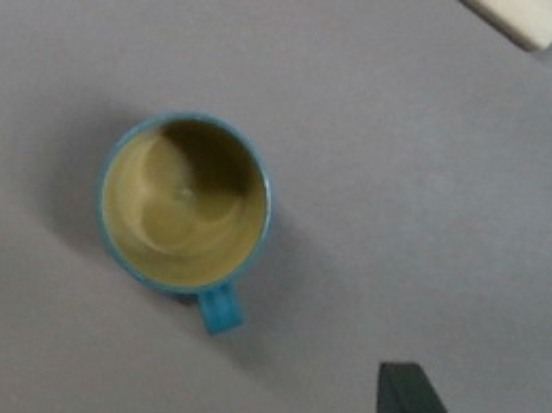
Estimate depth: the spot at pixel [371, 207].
49.4 cm
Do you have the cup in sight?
Yes
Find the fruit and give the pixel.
This photo doesn't show any fruit.
